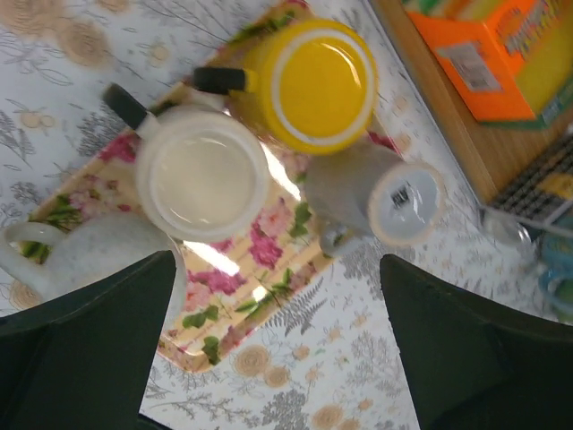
Query: Someone behind the camera is looking at the yellow mug at <303, 89>. Which way should they turn their head to see the black handle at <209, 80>, right or left? Format: JSON
Result: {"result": "left"}
Query: Reading the picture like a line of English text, which of the black handle or the white mug at <369, 193> would you reach first? Format: JSON
Result: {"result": "the black handle"}
Query: Plotting raw top-origin pixel (x, y) centers on a standard y-up chart, which point sits nearer the chart's top, the white mug at <369, 193> or the yellow mug at <303, 89>? Format: JSON
Result: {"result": "the white mug"}
